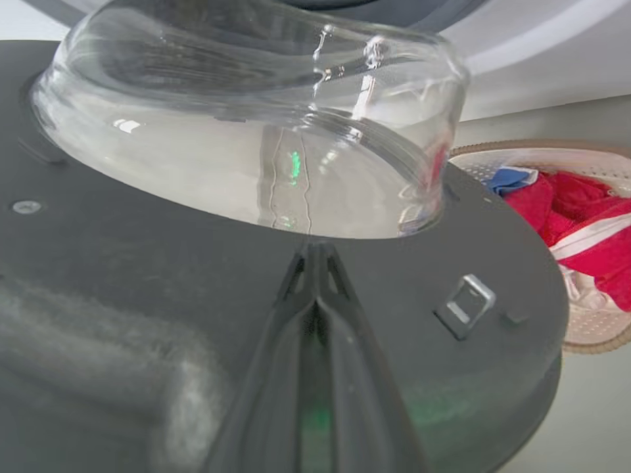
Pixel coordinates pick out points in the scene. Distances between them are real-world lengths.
The distance from the spot at (x=622, y=144) to the spot at (x=515, y=21) is eleven inches.
Measured from the camera, the spot at (x=514, y=182) is nineteen inches away.
Measured from the camera, the spot at (x=10, y=22) is twelve inches away.
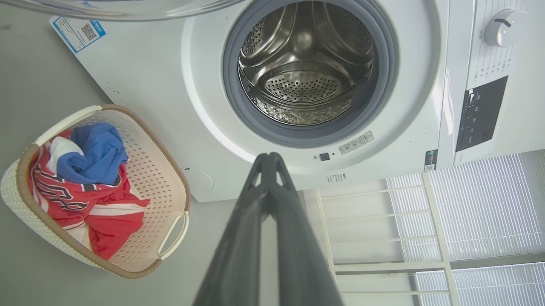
The distance from the spot at (x=322, y=217) to the spot at (x=135, y=55) is eighty inches.
Measured from the camera, the spot at (x=296, y=34) is twenty-eight inches away.
Measured from the camera, the spot at (x=322, y=217) is eighty-two inches away.
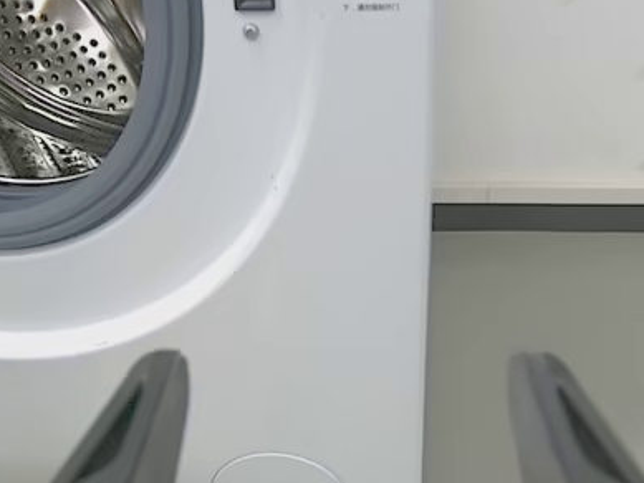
The distance from the spot at (x=146, y=224) to the spot at (x=179, y=245) is one inch.
Measured from the camera, the spot at (x=179, y=245) is twenty-two inches away.
Measured from the camera, the spot at (x=161, y=434) is four inches away.
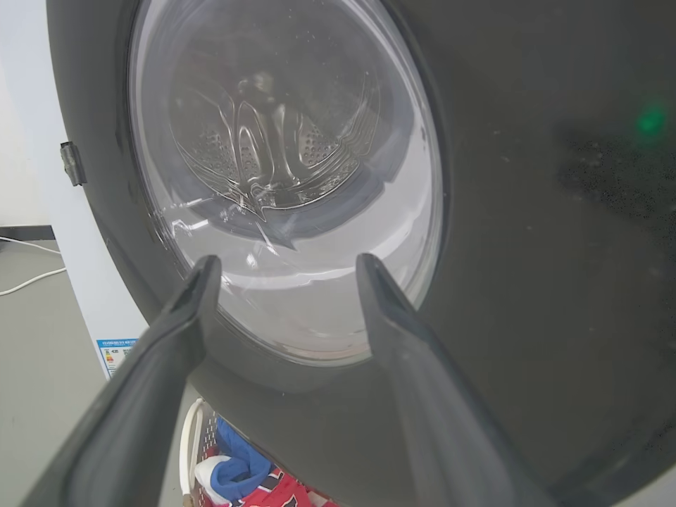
The distance from the spot at (x=55, y=165) to the spot at (x=201, y=462) is fifteen inches.
Measured from the camera, the spot at (x=73, y=165) is thirteen inches away.
Measured from the camera, the spot at (x=201, y=462) is fifteen inches away.
